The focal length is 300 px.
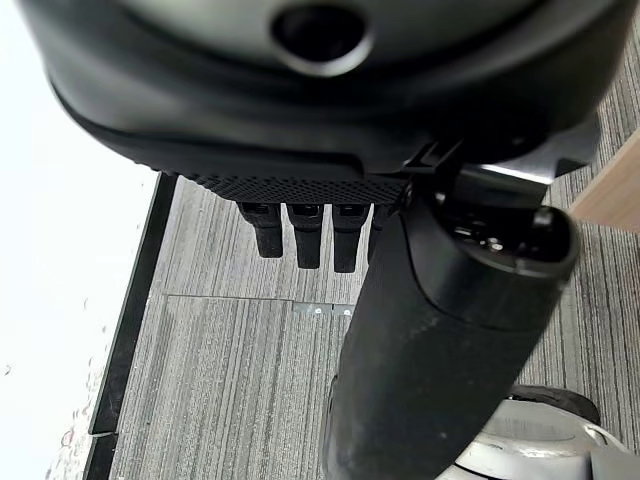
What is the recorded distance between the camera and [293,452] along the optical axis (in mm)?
519

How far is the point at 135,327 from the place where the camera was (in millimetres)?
632

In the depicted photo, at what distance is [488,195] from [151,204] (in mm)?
762

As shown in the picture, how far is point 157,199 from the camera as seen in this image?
0.693 metres

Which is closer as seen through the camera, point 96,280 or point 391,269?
point 391,269

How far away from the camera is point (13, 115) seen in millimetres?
453

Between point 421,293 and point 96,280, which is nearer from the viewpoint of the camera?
point 421,293

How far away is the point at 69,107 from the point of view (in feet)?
0.201

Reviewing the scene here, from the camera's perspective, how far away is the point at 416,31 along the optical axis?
4.5 centimetres

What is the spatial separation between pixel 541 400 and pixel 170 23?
54.5cm

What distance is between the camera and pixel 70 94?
0.190ft

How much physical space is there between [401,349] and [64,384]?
687 mm

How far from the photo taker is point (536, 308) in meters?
0.064

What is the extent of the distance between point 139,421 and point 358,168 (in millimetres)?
723

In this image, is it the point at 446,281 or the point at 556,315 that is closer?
the point at 446,281

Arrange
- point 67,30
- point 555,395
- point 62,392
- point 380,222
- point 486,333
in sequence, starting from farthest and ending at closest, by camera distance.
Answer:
1. point 62,392
2. point 555,395
3. point 380,222
4. point 486,333
5. point 67,30

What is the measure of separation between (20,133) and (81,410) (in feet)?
1.570

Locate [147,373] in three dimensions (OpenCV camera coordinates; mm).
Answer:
(-369, 243, 605)

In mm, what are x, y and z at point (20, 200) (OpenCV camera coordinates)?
(-482, -78, 465)

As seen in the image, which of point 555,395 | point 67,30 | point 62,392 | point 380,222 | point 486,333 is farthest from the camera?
point 62,392

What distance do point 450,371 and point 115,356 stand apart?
0.720m

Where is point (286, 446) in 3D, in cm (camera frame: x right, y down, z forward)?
(-8.1, 33.6, 52.4)

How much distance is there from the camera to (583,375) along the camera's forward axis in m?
0.441
